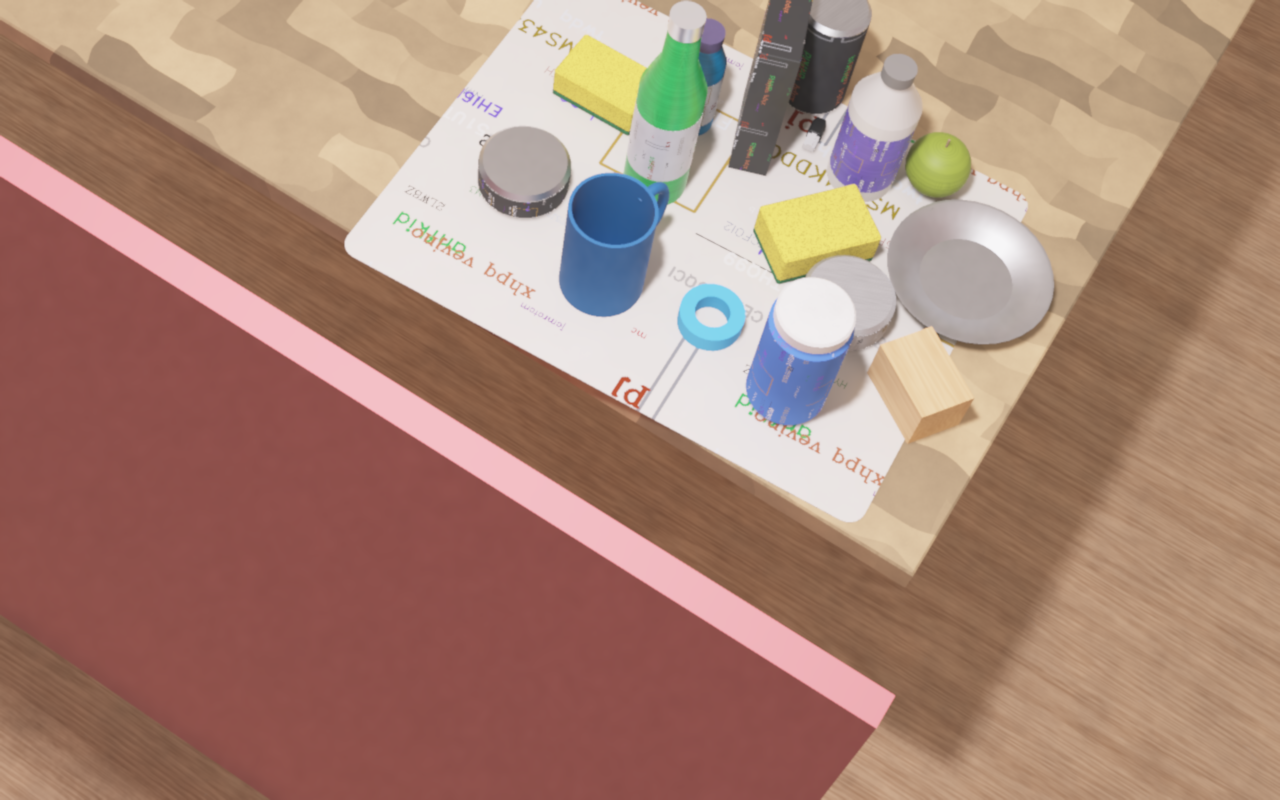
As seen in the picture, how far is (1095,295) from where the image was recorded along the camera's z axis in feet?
7.687

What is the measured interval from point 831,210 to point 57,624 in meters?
0.934

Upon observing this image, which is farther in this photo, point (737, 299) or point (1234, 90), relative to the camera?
point (1234, 90)

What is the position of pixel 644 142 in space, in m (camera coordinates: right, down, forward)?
(0.004, -0.228, 1.498)

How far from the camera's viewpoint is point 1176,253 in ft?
7.852

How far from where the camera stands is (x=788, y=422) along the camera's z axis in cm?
146.8

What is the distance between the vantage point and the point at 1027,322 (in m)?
1.538

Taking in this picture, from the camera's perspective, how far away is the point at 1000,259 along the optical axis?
158.4cm

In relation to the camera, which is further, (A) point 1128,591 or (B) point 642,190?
(A) point 1128,591

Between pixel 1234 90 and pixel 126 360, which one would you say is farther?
pixel 1234 90

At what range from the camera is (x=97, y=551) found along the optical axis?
1449 mm

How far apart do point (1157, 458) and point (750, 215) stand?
906 mm

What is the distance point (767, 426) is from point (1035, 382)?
2.933ft

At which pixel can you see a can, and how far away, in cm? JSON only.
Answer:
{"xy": [524, 172], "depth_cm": 153.1}

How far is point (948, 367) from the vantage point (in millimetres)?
1466

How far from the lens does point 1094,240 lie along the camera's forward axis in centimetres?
161.3

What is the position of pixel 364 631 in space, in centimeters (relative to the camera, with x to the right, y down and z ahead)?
(-19.3, 16.2, 118.4)

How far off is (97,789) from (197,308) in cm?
114.6
